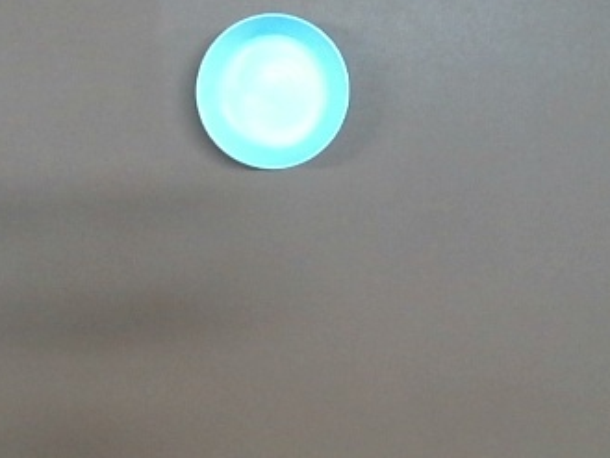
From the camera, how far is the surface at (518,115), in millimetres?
About 613 mm.
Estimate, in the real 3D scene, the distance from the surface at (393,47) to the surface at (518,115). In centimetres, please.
About 11.9 cm.
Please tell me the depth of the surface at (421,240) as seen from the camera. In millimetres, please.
About 631 mm.
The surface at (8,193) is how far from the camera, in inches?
About 24.1 in.
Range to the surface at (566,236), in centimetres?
About 63.4 cm.
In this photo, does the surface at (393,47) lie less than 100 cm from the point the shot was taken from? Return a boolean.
True
